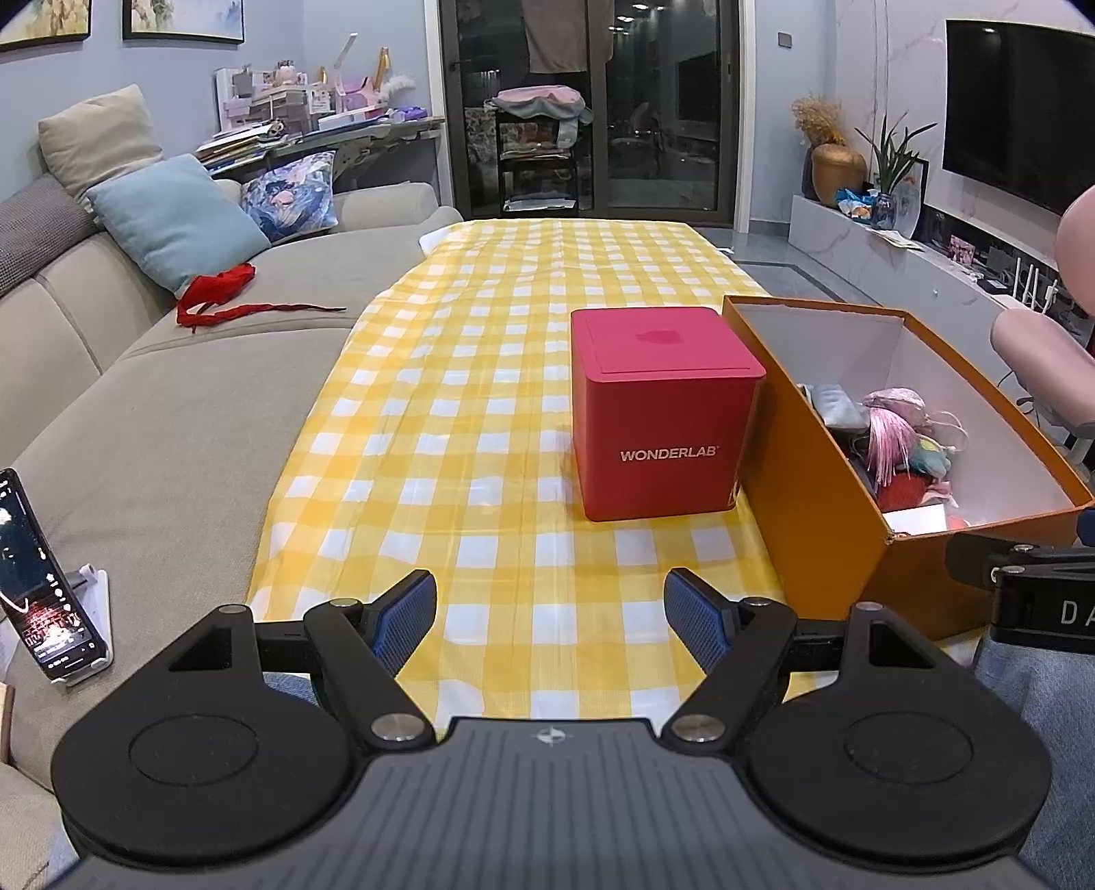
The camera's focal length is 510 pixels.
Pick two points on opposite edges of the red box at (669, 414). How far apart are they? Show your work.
True span ≈ 15.4 cm
Edge pixels: (666, 307), (672, 515)
Span in pixels = √((672 − 666)² + (515 − 307)²) = 208 px
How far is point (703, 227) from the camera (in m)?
2.712
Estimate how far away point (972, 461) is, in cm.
32.0
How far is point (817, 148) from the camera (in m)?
1.983
